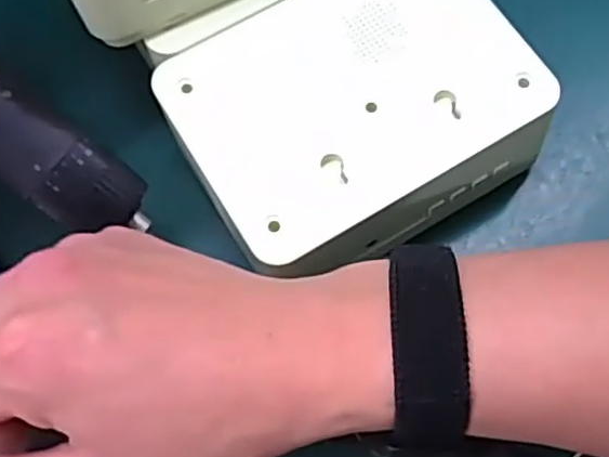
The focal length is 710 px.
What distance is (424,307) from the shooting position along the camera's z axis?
0.660 feet

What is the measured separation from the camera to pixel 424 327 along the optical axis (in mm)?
199

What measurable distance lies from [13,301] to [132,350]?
3.7 centimetres

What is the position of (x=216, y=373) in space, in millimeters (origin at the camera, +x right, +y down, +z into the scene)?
(-24, 40, 199)

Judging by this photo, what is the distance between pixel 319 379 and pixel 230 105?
13.3 cm

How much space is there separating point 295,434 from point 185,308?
4.8cm

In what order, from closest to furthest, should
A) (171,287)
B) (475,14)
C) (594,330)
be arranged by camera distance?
(594,330) < (171,287) < (475,14)

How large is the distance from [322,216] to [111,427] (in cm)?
11.1

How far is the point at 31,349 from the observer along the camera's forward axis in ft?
0.62

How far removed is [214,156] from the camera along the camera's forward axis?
282 millimetres

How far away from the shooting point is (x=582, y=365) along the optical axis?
0.619 feet

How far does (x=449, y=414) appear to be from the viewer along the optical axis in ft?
0.65

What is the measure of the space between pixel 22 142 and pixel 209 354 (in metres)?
0.12

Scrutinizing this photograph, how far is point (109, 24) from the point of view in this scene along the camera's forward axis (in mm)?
291

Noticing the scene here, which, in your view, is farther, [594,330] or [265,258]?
[265,258]

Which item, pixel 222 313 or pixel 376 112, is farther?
pixel 376 112

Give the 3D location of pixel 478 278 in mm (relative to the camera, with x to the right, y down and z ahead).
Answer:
(52, 15, 209)

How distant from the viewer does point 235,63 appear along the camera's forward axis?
299 mm

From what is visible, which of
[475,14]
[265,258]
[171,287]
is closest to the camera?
[171,287]

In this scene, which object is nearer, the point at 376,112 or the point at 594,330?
the point at 594,330

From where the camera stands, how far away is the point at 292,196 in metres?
0.27

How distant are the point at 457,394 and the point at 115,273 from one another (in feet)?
0.34

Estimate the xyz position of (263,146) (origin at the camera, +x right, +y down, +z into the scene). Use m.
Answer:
(-0.016, -0.032, 0.283)
